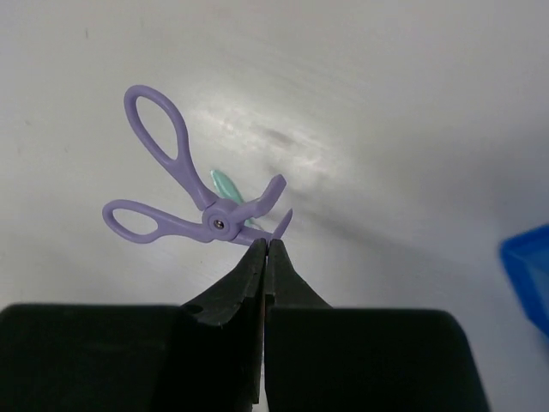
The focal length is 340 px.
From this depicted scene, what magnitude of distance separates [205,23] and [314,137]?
11.6 centimetres

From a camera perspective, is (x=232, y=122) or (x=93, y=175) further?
(x=93, y=175)

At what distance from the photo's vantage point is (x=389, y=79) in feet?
0.725

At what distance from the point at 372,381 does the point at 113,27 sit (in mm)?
310

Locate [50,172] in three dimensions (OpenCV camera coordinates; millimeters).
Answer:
(-201, -27, 288)

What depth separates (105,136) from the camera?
272 millimetres

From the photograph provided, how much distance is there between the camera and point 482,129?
213 millimetres

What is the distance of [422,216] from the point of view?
227mm

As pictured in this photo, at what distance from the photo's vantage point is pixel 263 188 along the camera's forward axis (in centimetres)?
24.8

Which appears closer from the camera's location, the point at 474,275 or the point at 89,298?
the point at 474,275

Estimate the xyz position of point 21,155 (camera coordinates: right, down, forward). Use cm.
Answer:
(-23.0, -4.2, 29.3)

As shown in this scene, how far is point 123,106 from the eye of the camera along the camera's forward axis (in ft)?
0.869

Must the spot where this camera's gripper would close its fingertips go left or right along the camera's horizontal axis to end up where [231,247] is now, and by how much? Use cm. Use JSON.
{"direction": "left", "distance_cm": 3.3}

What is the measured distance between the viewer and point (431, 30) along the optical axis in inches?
8.36

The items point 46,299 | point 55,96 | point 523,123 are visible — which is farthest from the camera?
point 46,299

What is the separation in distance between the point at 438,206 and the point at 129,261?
0.243 meters

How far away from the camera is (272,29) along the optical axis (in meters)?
0.234

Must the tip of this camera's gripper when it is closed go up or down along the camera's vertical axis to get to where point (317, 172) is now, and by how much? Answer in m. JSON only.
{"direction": "up", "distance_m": 0.041}

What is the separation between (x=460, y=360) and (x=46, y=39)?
0.354m

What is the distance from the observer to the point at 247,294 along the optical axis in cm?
8.5

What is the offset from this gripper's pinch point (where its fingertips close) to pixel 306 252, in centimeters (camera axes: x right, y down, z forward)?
(2.4, 1.7, 9.8)

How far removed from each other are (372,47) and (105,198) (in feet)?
0.776

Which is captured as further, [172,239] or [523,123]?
[172,239]

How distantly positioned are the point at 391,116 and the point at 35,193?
303 mm

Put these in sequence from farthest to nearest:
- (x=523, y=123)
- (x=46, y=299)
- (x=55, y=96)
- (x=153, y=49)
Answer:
(x=46, y=299)
(x=55, y=96)
(x=153, y=49)
(x=523, y=123)

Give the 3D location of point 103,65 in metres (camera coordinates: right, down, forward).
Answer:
(-0.142, -0.110, 0.265)

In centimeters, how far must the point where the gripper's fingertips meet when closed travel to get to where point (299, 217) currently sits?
9.8
